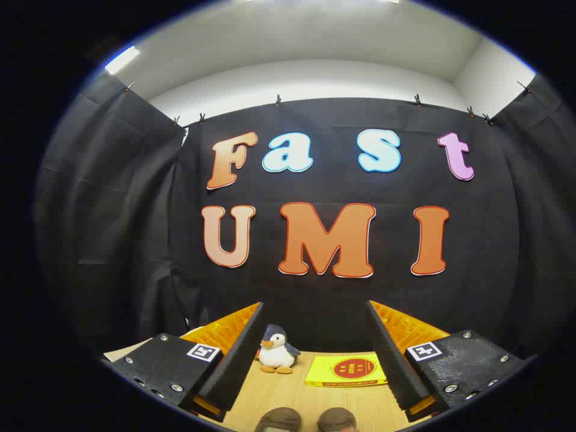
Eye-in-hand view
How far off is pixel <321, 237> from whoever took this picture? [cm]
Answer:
75 centimetres
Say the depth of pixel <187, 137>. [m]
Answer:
1.14 metres
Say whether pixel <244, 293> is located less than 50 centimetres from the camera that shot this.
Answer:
no
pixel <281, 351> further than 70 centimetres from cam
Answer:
no
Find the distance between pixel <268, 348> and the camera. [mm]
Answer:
469 millimetres
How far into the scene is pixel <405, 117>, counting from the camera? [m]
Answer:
0.70 metres
